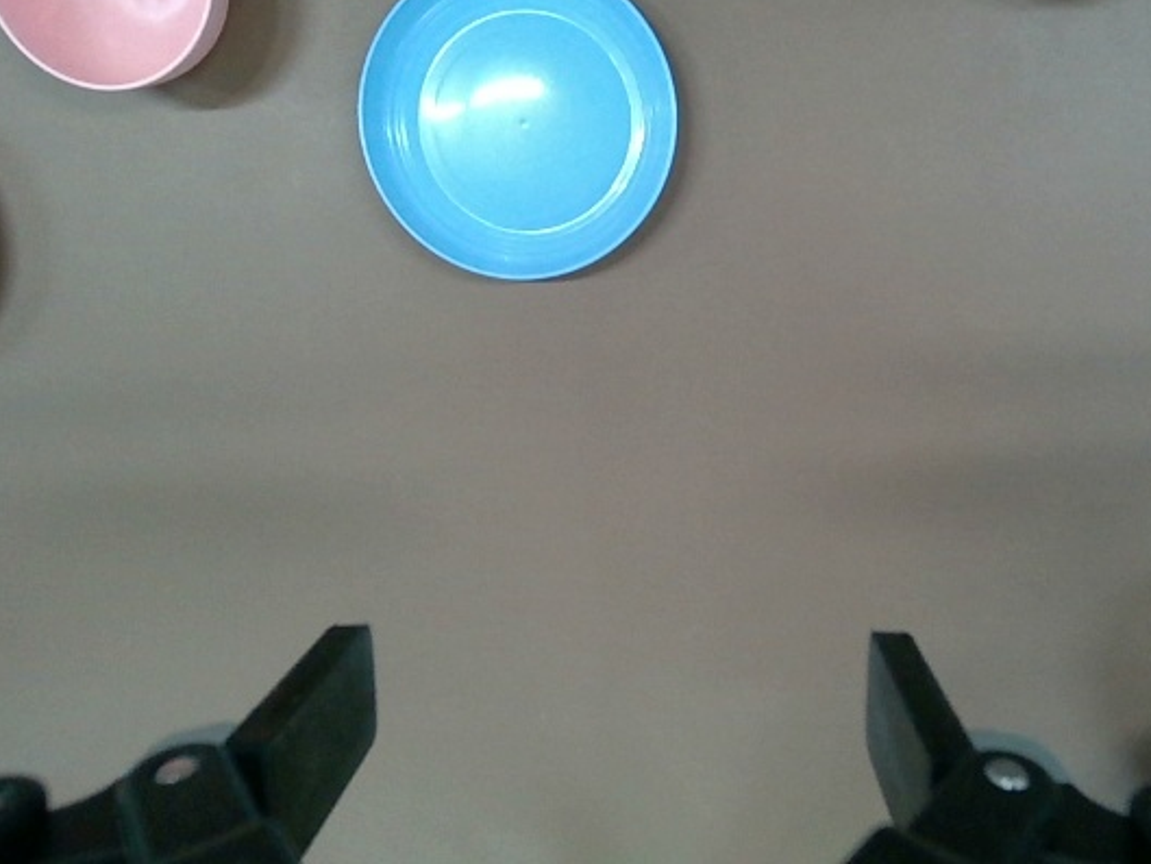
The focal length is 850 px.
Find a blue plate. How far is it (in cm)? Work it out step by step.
Pixel: (516, 85)
Edge pixels: (360, 116), (675, 116)
Size in the image = 675 - 360 = 315 px
Real size ≈ 19.7 cm
Depth = focal length · real size / size in the image = 850 · 19.7 / 315 = 53.2 cm
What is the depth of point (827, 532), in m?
0.593
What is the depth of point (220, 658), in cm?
62.1
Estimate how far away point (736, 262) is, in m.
0.560
